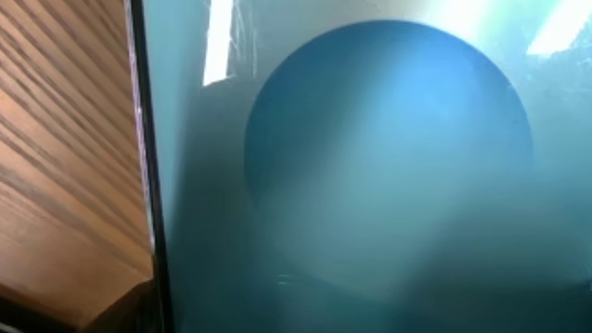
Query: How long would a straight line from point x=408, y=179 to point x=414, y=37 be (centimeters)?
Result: 2.1 cm
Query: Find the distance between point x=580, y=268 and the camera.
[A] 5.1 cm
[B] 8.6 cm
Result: [B] 8.6 cm
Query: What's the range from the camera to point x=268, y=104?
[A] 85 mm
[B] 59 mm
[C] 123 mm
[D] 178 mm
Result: [A] 85 mm
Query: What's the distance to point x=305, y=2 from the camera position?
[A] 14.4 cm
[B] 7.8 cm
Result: [B] 7.8 cm
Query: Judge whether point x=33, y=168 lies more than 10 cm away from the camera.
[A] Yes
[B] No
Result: [A] Yes
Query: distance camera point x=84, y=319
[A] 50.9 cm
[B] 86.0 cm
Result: [A] 50.9 cm
